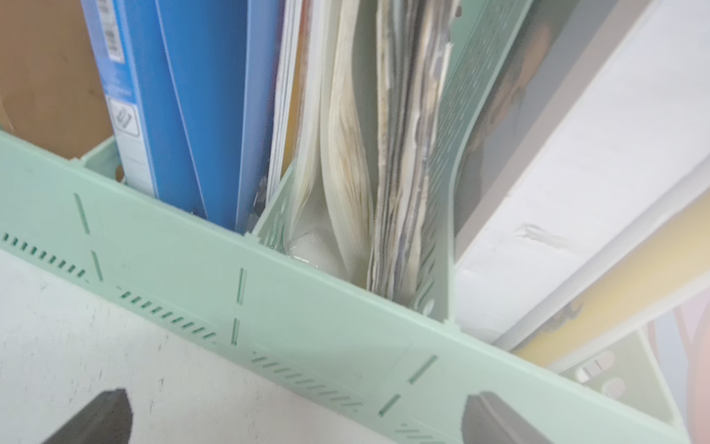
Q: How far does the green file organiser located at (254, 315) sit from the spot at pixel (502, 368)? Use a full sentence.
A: Between the spot at pixel (502, 368) and the green file organiser located at (254, 315), the distance is 10.0 centimetres.
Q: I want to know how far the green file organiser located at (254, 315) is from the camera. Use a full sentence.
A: From the viewpoint of this photo, the green file organiser located at (254, 315) is 15.2 centimetres away.
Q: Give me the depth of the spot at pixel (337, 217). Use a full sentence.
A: The picture puts the spot at pixel (337, 217) at a depth of 18.8 centimetres.
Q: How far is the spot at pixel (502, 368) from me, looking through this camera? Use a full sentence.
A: The distance between the lens and the spot at pixel (502, 368) is 13.5 centimetres.
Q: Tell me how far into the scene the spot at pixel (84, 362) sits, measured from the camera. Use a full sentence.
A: Along the camera's viewing axis, the spot at pixel (84, 362) is 16.0 centimetres out.
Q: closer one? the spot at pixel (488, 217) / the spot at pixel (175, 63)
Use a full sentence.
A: In the comparison between the spot at pixel (488, 217) and the spot at pixel (175, 63), the closer to the camera is the spot at pixel (175, 63).
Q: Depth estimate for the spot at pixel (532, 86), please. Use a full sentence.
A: Measured from the camera, the spot at pixel (532, 86) is 15.4 centimetres away.
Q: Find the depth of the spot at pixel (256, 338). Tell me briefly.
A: The depth of the spot at pixel (256, 338) is 16.3 centimetres.
